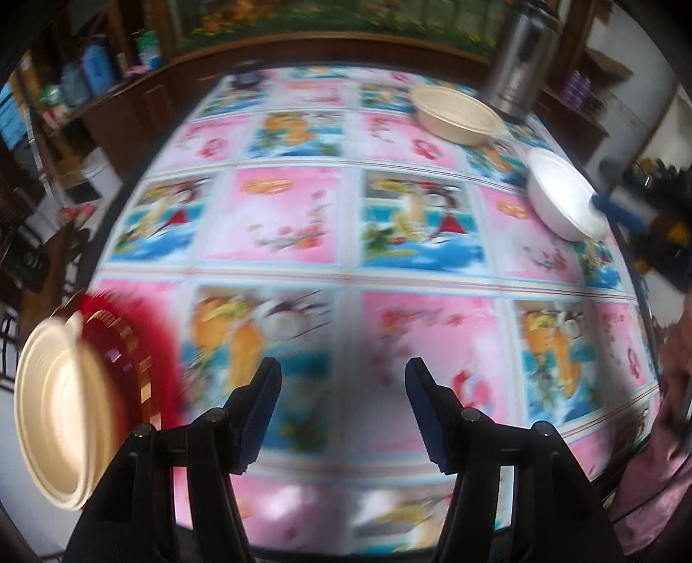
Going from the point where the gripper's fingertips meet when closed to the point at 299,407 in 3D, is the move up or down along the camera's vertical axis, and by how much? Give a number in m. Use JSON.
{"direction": "down", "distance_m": 0.045}

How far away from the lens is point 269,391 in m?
0.099

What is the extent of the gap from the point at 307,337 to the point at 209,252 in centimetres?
12.4

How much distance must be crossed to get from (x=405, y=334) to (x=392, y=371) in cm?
3.1

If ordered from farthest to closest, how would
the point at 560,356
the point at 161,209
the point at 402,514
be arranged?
the point at 161,209, the point at 560,356, the point at 402,514

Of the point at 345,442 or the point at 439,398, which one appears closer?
the point at 439,398

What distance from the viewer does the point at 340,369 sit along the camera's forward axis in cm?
18.6

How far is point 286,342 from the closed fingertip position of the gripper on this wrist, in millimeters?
75

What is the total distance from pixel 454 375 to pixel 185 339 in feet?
0.708

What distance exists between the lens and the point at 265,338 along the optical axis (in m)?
0.193

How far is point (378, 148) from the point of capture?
294 millimetres

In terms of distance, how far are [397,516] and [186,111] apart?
25.56 inches

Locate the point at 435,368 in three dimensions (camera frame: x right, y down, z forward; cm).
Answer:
(7.0, 5.6, 18.8)

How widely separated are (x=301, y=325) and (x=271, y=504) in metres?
0.139

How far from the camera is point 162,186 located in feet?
0.864

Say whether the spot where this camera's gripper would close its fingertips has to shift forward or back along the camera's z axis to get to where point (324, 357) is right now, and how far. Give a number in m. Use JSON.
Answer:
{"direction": "forward", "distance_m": 0.058}

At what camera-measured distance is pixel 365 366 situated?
0.187 meters

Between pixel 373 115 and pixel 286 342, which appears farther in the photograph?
pixel 373 115

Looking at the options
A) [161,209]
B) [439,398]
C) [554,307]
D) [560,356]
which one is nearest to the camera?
[439,398]

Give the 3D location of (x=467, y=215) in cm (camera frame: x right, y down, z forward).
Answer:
(13.2, -8.4, 25.4)

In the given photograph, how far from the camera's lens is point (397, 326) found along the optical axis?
0.659ft

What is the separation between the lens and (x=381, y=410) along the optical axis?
0.173 meters

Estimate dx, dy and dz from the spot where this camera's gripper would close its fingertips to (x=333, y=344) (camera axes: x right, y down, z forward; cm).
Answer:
(-0.7, 0.2, 6.3)

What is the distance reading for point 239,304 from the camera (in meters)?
0.204

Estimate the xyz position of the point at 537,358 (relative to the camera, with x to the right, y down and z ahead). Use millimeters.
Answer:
(176, 58, 190)

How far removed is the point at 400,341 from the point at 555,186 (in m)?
0.341

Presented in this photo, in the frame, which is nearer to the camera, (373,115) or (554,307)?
(554,307)
